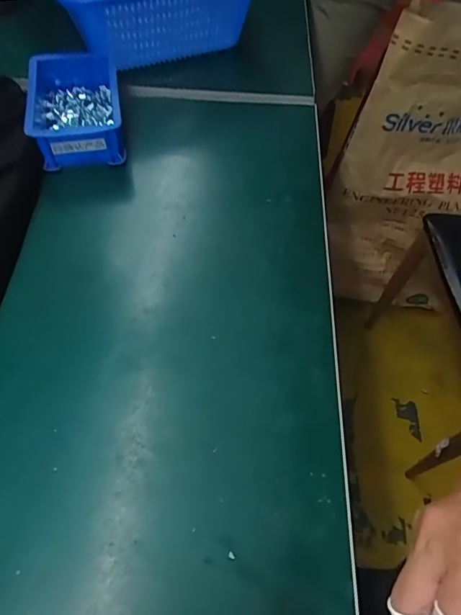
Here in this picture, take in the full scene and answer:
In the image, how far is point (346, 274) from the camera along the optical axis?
54.79 inches

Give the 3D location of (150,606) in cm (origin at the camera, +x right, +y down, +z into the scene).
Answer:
(-5.2, 19.4, 29.5)

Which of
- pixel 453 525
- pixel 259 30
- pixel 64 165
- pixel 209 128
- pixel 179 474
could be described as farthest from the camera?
pixel 259 30

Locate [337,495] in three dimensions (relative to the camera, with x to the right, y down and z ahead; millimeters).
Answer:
(79, 139, 336)

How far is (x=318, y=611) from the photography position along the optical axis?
29.4 centimetres

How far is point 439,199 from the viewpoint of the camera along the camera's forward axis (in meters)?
1.136

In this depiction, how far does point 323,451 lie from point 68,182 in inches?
15.47

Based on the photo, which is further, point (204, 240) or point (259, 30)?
point (259, 30)

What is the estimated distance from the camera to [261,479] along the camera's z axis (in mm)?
341

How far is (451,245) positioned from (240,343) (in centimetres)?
84.6

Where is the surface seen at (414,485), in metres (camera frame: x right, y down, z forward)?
(0.474, 0.457, 1.172)

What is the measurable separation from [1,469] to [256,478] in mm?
189

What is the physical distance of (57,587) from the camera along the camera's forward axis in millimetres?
299

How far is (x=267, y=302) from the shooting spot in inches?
16.74

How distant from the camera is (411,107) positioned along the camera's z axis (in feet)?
3.140

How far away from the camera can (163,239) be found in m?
0.469

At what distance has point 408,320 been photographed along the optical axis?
1.413 meters

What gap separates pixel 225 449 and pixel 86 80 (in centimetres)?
48.9

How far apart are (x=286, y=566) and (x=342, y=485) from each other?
70mm

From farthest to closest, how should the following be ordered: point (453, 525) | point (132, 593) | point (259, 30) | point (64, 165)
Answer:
point (259, 30) > point (64, 165) > point (132, 593) > point (453, 525)

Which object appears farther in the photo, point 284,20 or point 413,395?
point 413,395

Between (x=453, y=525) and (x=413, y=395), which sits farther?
(x=413, y=395)

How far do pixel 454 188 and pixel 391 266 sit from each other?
287 millimetres
